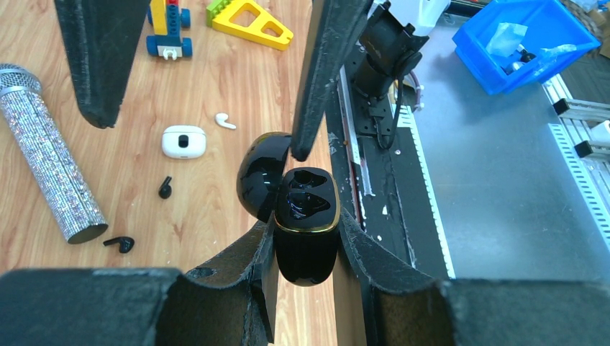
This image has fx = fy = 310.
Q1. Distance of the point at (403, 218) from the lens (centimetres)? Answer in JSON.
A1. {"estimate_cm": 45.6}

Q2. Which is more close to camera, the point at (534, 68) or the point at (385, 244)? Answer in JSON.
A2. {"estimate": "point at (385, 244)"}

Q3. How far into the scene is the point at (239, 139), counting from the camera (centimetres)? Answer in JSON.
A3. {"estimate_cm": 44.2}

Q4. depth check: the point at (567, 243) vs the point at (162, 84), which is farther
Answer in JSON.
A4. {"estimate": "point at (567, 243)"}

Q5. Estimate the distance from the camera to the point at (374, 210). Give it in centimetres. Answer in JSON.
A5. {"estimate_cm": 45.1}

